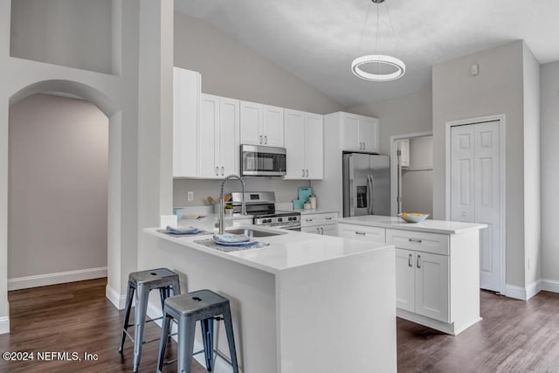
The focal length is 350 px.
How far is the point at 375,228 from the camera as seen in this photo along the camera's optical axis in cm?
337

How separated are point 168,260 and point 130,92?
190cm

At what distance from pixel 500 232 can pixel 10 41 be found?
214 inches

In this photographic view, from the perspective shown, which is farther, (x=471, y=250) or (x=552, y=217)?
(x=552, y=217)

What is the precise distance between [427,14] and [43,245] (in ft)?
17.2

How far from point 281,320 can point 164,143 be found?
239 centimetres

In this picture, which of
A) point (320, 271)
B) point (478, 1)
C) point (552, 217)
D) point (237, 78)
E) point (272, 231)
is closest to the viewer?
point (320, 271)

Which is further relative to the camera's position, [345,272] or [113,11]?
[113,11]

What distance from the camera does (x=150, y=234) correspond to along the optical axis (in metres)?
3.10

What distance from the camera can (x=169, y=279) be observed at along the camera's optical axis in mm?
2559

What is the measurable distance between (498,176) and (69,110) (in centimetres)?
532

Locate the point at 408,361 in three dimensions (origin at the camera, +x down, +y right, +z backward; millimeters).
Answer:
(1228, 905, -2441)

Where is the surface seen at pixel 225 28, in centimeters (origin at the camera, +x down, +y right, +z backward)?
(-223, -76, -490)

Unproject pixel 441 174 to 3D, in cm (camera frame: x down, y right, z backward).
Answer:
(-16, 209, -449)

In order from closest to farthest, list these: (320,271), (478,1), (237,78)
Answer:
(320,271) → (478,1) → (237,78)

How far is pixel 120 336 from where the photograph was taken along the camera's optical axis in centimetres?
289

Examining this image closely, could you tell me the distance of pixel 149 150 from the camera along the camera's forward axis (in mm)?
3455

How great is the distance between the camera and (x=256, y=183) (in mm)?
5223

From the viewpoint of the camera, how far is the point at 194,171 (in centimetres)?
421

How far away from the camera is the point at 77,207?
458 centimetres

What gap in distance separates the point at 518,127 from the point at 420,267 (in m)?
2.09

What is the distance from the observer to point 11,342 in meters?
2.77

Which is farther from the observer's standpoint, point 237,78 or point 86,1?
point 237,78
